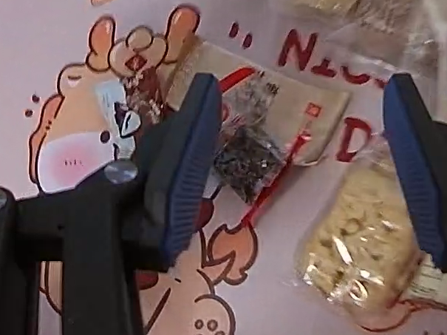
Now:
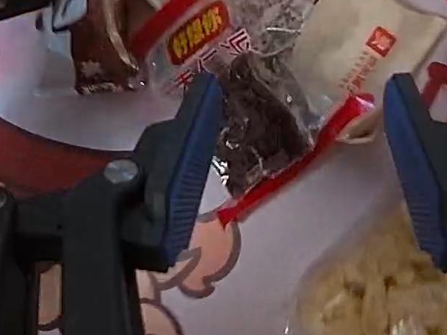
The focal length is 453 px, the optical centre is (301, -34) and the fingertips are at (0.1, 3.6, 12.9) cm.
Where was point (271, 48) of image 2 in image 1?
[254, 121]
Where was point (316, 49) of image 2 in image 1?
[277, 120]
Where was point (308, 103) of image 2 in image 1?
[279, 147]
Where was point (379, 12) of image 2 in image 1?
[309, 95]
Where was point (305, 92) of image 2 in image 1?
[276, 142]
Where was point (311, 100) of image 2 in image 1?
[280, 146]
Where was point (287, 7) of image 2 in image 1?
[258, 101]
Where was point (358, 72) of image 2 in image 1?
[303, 128]
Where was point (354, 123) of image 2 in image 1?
[306, 154]
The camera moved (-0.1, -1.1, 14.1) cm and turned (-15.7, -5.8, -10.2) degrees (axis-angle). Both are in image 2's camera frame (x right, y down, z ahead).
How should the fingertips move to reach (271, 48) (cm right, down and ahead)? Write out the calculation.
In image 1: (254, 121)
Lens distortion: too large to triangulate
Depth: about 15.3 cm
Right of the camera = (x - centre x) * depth / focal length = (271 - 301) * 15.3 / 453 = -1.0 cm
Down from the camera = (y - centre y) * depth / focal length = (48 - (-34)) * 15.3 / 453 = 2.8 cm
Offset = (right, down, depth) - fingertips = (-1.0, 2.8, 15.3) - (0.1, 3.6, 12.9) = (-1.1, -0.8, 2.4) cm
Would the fingertips close on that exact spot? no
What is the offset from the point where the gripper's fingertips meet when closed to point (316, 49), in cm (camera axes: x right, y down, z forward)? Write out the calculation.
In image 1: (277, 120)
Lens distortion: too large to triangulate
Depth: about 16.1 cm
Right of the camera = (x - centre x) * depth / focal length = (316 - 301) * 16.1 / 453 = 0.5 cm
Down from the camera = (y - centre y) * depth / focal length = (49 - (-34)) * 16.1 / 453 = 2.9 cm
Offset = (right, down, depth) - fingertips = (0.5, 2.9, 16.1) - (0.1, 3.6, 12.9) = (0.4, -0.7, 3.2) cm
Would the fingertips close on that exact spot? no
